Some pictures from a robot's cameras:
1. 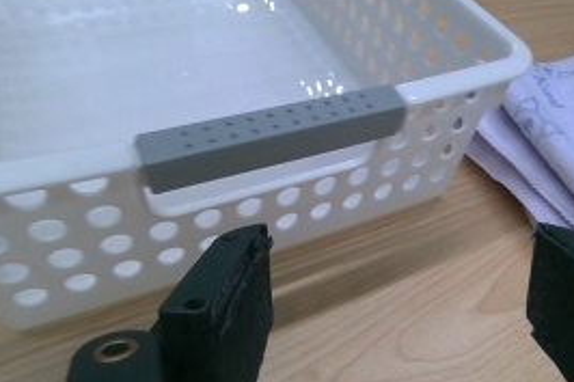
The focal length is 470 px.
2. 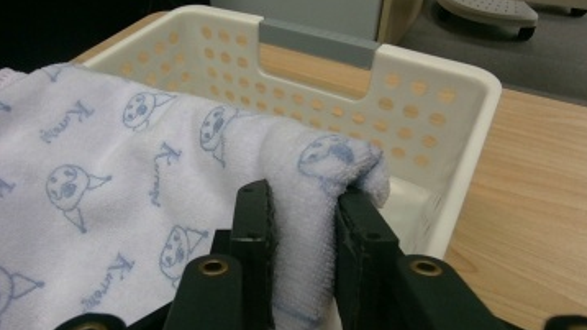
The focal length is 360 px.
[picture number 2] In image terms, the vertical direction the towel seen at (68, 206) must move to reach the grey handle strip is up.
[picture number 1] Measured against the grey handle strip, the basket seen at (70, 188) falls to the left in the image.
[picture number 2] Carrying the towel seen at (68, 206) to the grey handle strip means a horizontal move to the right in the frame.
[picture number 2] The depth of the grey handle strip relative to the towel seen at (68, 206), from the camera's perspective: farther.
